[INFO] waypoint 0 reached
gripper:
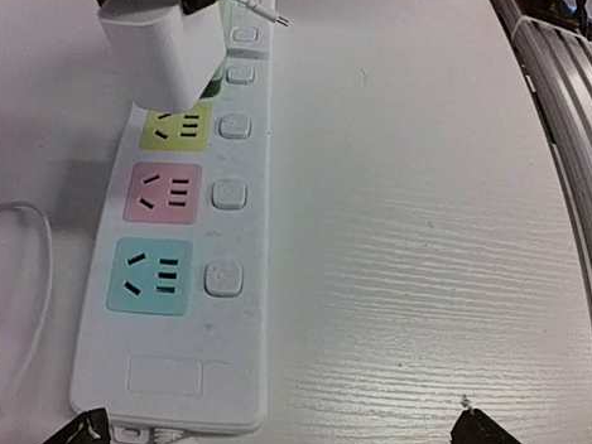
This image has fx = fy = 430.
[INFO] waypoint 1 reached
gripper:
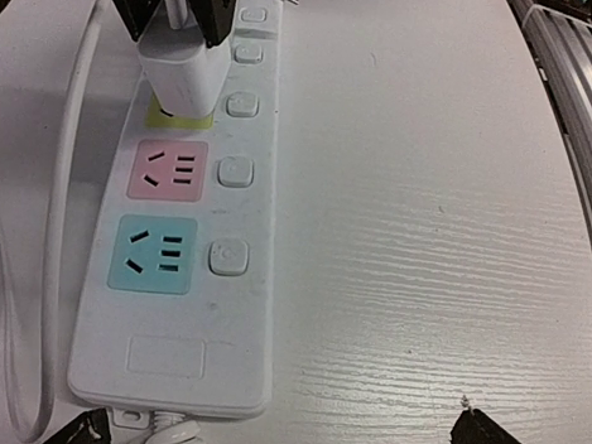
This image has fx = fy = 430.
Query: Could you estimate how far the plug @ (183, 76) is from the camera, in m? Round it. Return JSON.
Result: {"result_m": 0.16}
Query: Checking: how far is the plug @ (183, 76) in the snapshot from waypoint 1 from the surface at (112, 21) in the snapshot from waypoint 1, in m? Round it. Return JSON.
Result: {"result_m": 0.19}
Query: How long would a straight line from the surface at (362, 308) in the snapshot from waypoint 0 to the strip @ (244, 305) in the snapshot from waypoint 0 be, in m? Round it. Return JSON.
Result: {"result_m": 0.07}
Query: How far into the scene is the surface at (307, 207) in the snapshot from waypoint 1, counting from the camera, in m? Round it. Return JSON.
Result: {"result_m": 0.22}
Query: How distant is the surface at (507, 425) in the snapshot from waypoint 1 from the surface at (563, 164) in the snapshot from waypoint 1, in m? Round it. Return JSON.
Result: {"result_m": 0.18}
